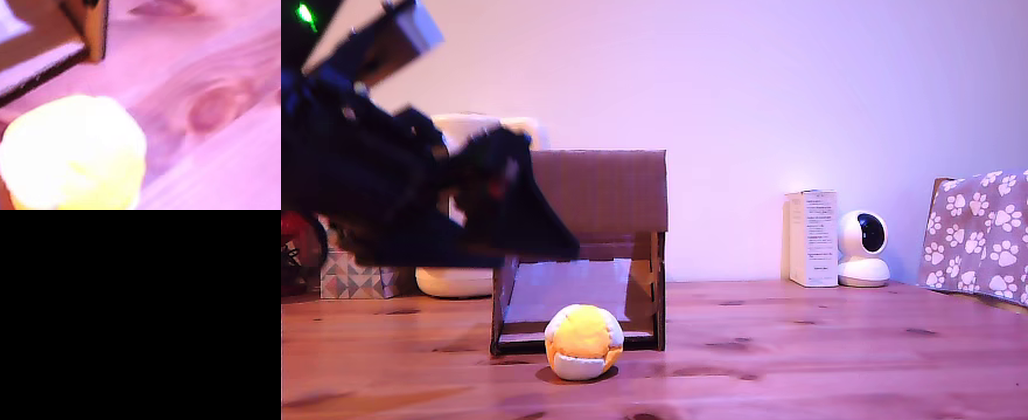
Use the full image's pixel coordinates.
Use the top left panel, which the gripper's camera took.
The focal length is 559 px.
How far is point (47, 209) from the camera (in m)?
0.195
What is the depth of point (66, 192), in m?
0.198
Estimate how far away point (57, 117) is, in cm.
21.8
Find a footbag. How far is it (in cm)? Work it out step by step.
Location: (72, 163)
Opposite edges: (11, 197), (144, 138)
Span in pixels = √((144 − 11)² + (197 − 138)²) = 145 px
Physical span ≈ 5.6 cm
Depth = focal length × physical span ÷ span in pixels = 559 × 5.6 ÷ 145 = 21.6 cm
